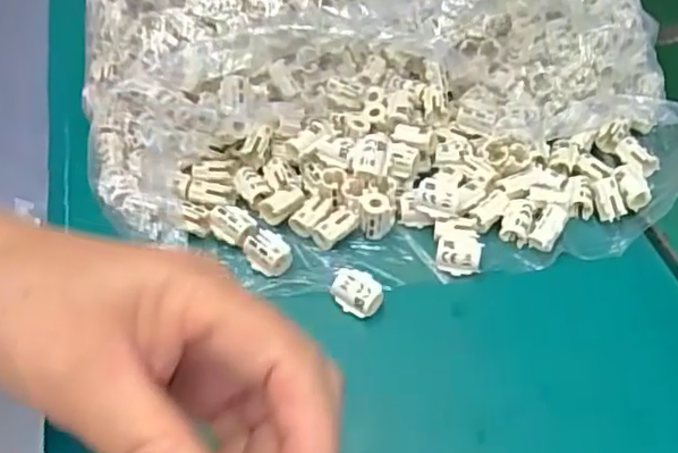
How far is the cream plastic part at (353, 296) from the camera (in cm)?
31.8
